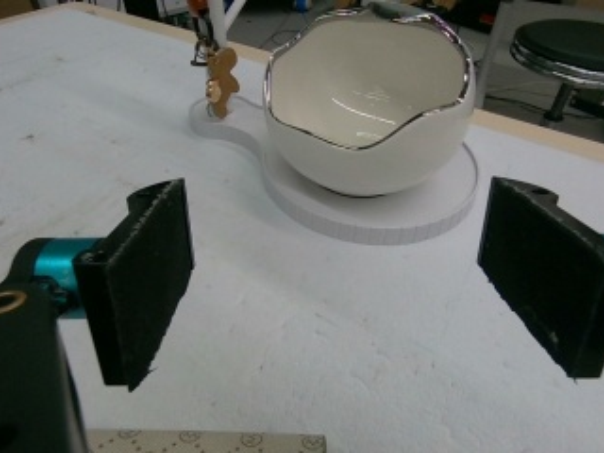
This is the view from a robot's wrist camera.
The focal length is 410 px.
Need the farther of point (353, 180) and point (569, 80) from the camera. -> point (569, 80)
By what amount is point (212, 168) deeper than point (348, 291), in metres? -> 0.084 m
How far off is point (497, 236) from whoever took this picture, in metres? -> 0.102 m
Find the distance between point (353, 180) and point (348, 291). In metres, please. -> 0.067 m
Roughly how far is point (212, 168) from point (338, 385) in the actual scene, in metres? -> 0.198 m
